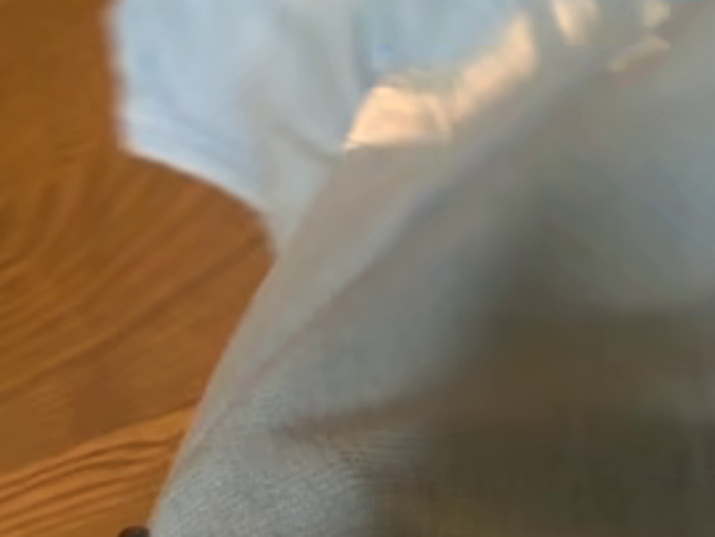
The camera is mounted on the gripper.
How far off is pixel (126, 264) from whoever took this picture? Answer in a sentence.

I'd say 38.6 centimetres.

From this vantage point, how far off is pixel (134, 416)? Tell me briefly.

Depth: 39.3 centimetres.

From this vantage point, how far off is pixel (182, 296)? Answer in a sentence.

Pixel (182, 296) sits about 38.0 centimetres away.

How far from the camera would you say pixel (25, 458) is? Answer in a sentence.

Its depth is about 41.5 centimetres.

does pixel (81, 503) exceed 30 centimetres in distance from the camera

Yes.

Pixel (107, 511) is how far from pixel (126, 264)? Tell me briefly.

Approximately 12.2 centimetres.

